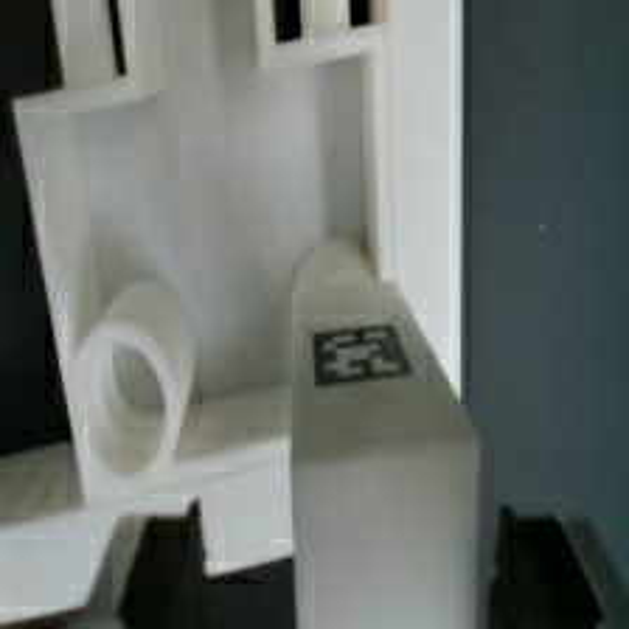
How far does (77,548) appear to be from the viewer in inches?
5.79

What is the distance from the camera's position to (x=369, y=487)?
0.250 feet

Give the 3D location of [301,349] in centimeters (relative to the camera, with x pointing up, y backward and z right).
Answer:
(-0.6, -10.7, -0.4)

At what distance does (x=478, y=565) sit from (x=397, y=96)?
0.128m

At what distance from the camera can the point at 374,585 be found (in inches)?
3.12

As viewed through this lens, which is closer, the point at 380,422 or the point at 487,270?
the point at 380,422

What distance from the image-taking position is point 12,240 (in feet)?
0.509

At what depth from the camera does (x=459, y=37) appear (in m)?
0.127

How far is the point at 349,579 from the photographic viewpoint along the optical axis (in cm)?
7.9

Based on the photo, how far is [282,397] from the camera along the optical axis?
0.543 feet

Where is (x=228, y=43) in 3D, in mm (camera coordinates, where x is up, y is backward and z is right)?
(50, -149, -30)

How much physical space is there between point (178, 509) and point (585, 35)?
170 mm

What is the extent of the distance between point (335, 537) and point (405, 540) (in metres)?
0.012

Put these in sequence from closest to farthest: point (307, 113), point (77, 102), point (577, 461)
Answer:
point (77, 102), point (307, 113), point (577, 461)

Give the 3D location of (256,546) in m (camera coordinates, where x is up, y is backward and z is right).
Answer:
(-0.046, -0.152, -0.021)

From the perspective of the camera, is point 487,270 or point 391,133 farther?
point 487,270

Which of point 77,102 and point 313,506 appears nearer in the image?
point 313,506

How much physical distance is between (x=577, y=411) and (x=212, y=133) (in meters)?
0.159

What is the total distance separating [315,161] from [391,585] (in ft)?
0.323

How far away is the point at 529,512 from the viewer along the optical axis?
192mm

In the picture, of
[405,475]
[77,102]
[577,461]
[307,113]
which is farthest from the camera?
[577,461]

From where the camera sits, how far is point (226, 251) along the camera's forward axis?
16.2cm

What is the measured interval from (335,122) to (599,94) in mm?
97
